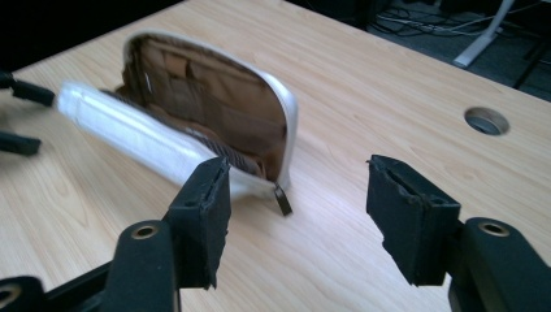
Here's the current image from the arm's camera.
<question>distance camera the surface at (229, 256)
Answer in meters.</question>
<answer>0.244</answer>
<question>Is it the surface at (332, 258) or the surface at (495, 27) that's farther from the camera?</question>
<answer>surface at (495, 27)</answer>
<question>Figure out whether the surface at (382, 209) or the surface at (482, 31) is nearer the camera.</question>
<answer>surface at (382, 209)</answer>
<question>How much farther than the surface at (243, 43) is the surface at (513, 59) from the camera in meters?</question>
<answer>1.030</answer>
<question>So how far is the surface at (243, 43) from the surface at (495, 27) in meters?</question>
<answer>1.776</answer>
